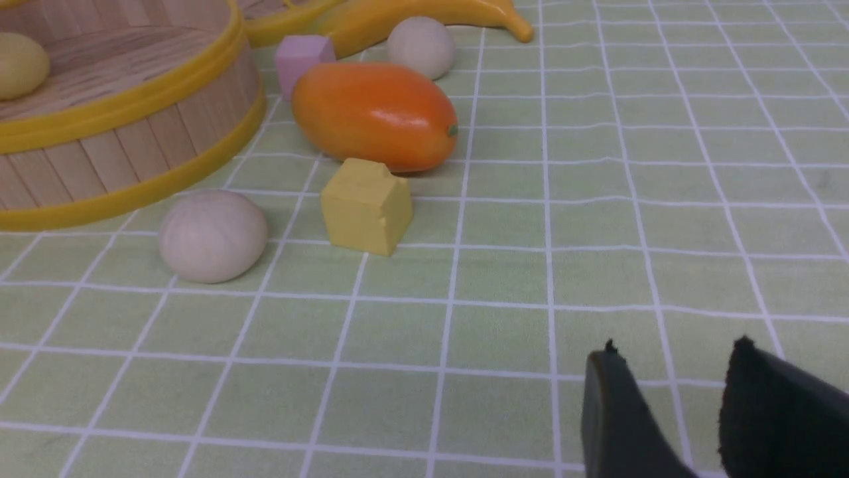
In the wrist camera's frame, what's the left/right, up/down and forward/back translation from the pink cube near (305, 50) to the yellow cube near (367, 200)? Right 5.7 centimetres, down 11.5 centimetres, back 12.3 centimetres
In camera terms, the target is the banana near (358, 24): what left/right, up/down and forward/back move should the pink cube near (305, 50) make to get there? Right 2.9 centimetres, up 4.2 centimetres, forward 6.3 centimetres
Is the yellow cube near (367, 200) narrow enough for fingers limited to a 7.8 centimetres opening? Yes
